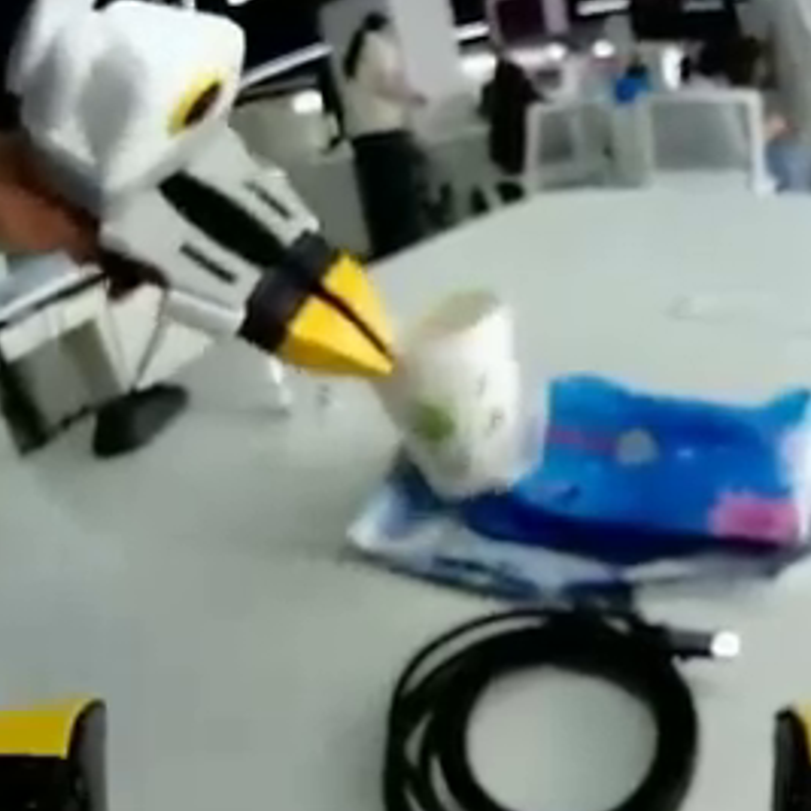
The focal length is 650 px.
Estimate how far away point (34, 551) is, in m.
0.373
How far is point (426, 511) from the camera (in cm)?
32.2
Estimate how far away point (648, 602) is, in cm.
24.4
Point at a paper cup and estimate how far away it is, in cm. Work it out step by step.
Pixel: (463, 402)
Edges: (396, 422), (524, 374)
Apparent size = √((524 − 396)² + (422 − 374)²) = 137 px
Real size ≈ 6.1 cm
Distance = focal length × real size ÷ apparent size = 650 × 6.1 ÷ 137 = 28.9 cm
